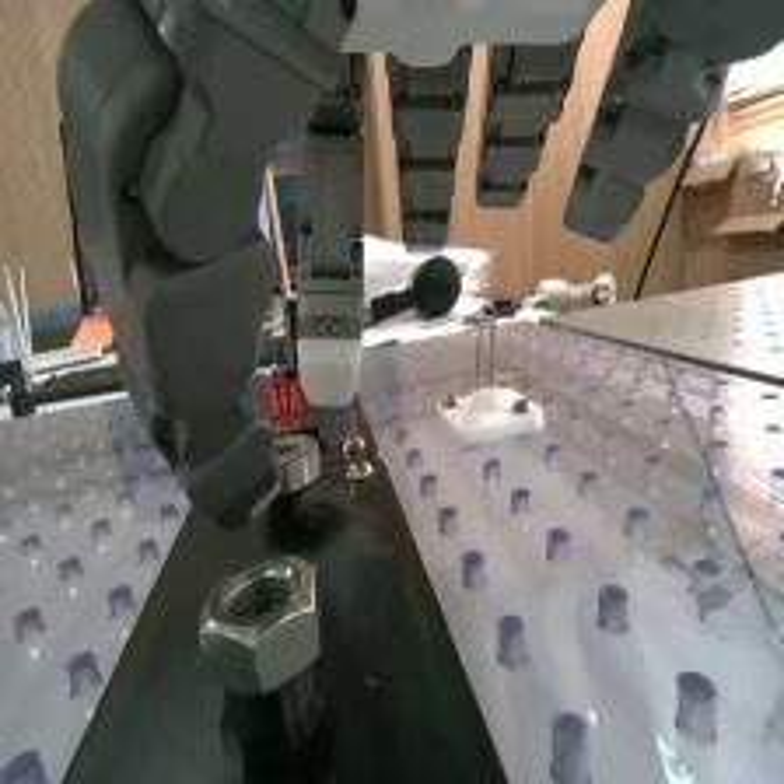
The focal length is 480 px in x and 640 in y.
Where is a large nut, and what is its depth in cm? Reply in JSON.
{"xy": [264, 624], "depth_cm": 7.3}
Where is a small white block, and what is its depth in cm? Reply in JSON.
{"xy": [491, 414], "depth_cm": 20.6}
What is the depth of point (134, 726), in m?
0.08
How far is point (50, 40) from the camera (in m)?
2.29
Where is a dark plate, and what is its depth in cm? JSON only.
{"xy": [376, 656], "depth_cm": 9.1}
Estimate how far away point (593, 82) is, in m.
2.64
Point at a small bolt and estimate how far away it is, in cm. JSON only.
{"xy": [358, 460], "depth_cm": 17.7}
